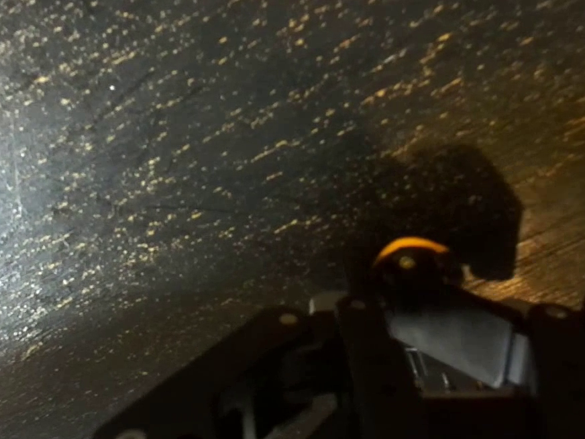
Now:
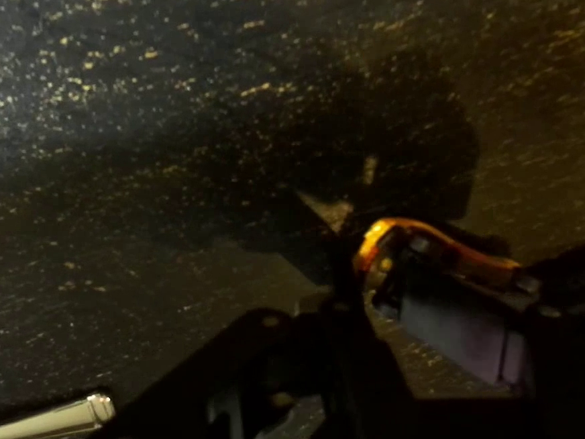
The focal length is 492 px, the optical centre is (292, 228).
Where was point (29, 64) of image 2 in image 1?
[108, 240]
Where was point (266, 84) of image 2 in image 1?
[295, 220]
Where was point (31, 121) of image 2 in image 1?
[115, 281]
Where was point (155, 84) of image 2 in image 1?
[203, 237]
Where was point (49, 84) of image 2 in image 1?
[124, 252]
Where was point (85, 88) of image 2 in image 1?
[151, 250]
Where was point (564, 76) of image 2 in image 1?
out of view
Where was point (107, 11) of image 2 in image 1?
[158, 191]
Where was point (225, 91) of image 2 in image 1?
[260, 232]
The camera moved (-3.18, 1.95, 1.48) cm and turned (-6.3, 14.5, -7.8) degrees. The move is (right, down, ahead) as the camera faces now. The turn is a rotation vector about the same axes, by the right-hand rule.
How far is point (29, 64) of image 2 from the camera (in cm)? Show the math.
Match in image 1: (108, 240)
Lens distortion: small
Without the rotation = (108, 240) rotated by (6.3, -14.5, 7.8) degrees = (-50, 145)
Parallax in y = 145 − 64 = 81 px
Pixels from centre = 145 − 228 = -83 px
Depth = (focal length × move down − pixels from centre × move ahead) ÷ parallax = (492 × 1.95 − (-83) × 1.48) ÷ 81 = (959.4 − (-122.84)) ÷ 81 = 1082.24 ÷ 81 = 13.4 cm
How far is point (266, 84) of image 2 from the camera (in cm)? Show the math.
Match in image 1: (295, 220)
Lens distortion: small
Without the rotation = (295, 220) rotated by (6.3, -14.5, 7.8) degrees = (173, 156)
Parallax in x = 173 − 266 = -93 px
Pixels from centre = 173 − 292 = -119 px
Depth = (focal length × move right − pixels from centre × move ahead) ÷ parallax = (492 × (-3.18) − (-119) × 1.48) ÷ (-93) = (-1564.56 − (-176.12)) ÷ (-93) = -1388.44 ÷ (-93) = 14.9 cm
